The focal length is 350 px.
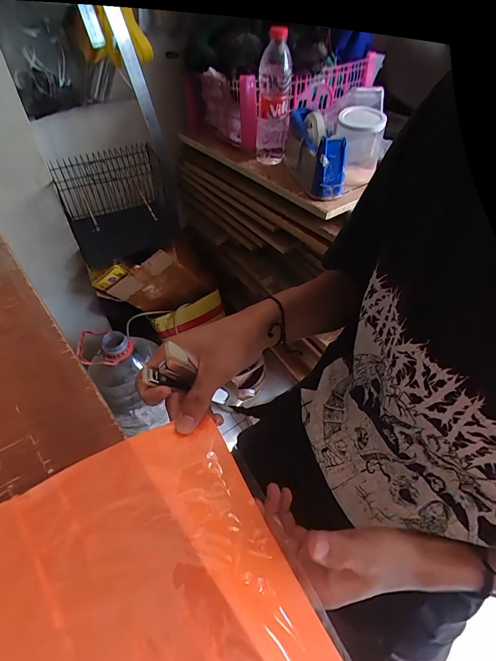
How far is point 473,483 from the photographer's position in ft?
0.893

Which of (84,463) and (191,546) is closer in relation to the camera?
(191,546)

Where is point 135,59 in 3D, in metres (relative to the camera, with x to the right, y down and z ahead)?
(-0.207, -0.496, 0.632)

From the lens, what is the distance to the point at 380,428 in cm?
35.0

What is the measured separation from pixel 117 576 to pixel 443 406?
251mm

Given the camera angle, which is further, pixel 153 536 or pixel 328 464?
pixel 328 464

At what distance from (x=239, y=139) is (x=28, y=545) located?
83.2cm

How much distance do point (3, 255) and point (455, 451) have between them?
48.7 cm

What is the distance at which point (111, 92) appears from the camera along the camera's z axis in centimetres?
75.2

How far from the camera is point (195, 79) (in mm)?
755

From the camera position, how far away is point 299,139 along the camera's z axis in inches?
26.88

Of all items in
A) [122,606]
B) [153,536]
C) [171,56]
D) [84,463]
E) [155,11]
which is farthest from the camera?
[171,56]

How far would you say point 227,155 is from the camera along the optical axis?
2.529 feet

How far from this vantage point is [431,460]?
298 millimetres

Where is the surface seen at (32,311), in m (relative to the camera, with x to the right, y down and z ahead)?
(-0.215, -0.019, 0.343)

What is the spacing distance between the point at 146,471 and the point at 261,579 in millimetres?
107

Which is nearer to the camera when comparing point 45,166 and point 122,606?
point 122,606

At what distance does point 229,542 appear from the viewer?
0.777ft

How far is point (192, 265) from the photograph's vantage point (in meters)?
1.026

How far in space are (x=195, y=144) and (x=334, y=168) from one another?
1.442 feet

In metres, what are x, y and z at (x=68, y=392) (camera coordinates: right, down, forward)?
(-0.151, 0.052, 0.292)

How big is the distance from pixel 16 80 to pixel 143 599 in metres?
0.935

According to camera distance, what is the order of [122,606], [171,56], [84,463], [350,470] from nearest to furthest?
[122,606], [84,463], [350,470], [171,56]
